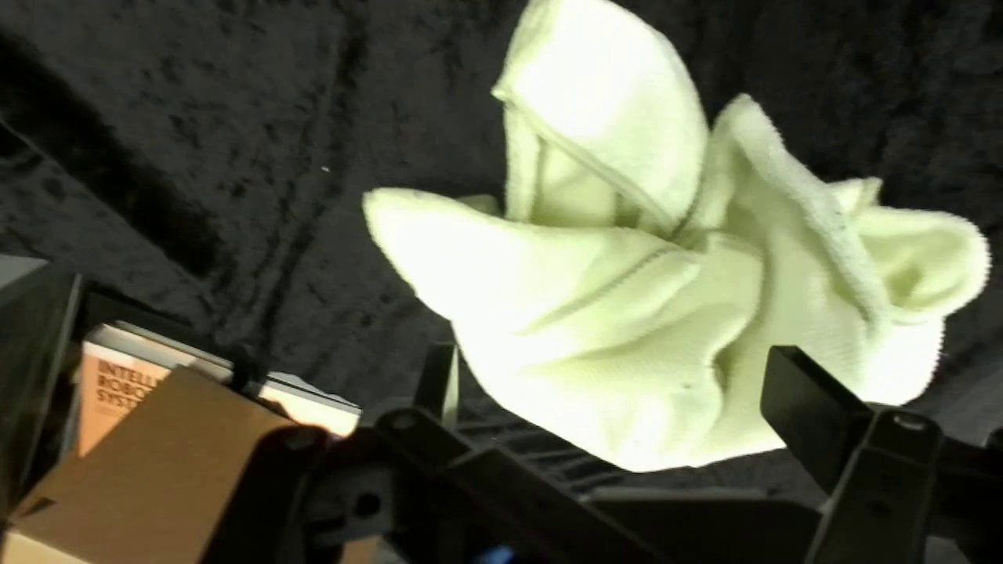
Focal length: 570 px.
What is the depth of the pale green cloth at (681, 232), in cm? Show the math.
True size ≈ 15.4 cm
Edge pixels: (557, 434), (759, 107)
Size in the image = √((759 - 557)² + (434 - 107)²) = 384 px
Distance = focal length · true size / size in the image = 570 · 15.4 / 384 = 22.9 cm
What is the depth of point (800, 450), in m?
0.14
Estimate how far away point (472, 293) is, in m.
0.22
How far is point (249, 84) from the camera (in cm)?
24.6
